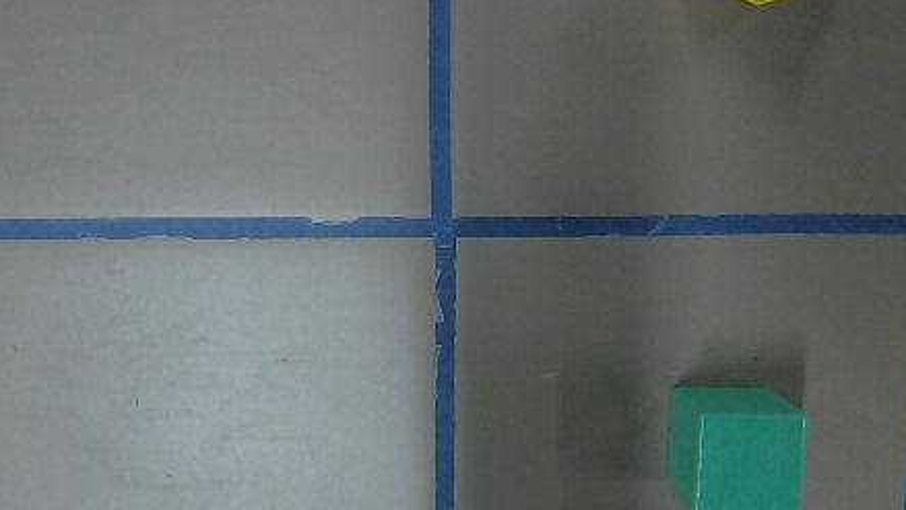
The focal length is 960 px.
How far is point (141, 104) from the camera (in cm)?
44.3
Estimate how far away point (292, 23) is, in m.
0.437
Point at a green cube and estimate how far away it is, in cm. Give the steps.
Position in the image: (737, 436)
Endpoints: (669, 451), (803, 455)
Size in the image = √((803 − 669)² + (455 − 451)²) = 134 px
True size ≈ 6.2 cm
Depth = focal length × true size ÷ size in the image = 960 × 6.2 ÷ 134 = 44.4 cm
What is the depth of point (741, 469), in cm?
42.9
